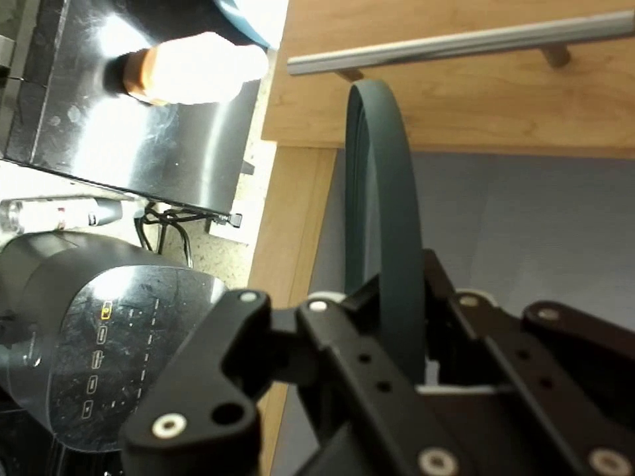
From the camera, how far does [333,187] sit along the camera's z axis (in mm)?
358

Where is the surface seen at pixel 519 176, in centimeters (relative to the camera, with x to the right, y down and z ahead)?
(22.5, -6.9, 54.0)

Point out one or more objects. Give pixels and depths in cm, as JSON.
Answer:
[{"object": "plate", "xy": [400, 198], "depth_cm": 14.4}]

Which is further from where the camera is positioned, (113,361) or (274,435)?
(113,361)

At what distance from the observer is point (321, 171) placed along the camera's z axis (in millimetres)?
364

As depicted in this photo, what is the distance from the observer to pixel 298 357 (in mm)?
127

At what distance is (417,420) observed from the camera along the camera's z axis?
0.08 m

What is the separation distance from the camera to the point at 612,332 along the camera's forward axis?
0.11m

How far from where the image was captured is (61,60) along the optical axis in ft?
1.80

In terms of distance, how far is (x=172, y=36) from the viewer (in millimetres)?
644

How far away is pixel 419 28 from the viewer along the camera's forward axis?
29.6 centimetres

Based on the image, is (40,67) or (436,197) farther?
(40,67)

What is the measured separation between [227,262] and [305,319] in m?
0.74

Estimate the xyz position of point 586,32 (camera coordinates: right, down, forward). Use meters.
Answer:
(0.115, -0.088, 0.206)

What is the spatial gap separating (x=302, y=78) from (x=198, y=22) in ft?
1.28

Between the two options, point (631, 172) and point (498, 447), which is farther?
point (631, 172)

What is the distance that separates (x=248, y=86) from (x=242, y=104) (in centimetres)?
3.0

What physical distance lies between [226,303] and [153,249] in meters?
0.89
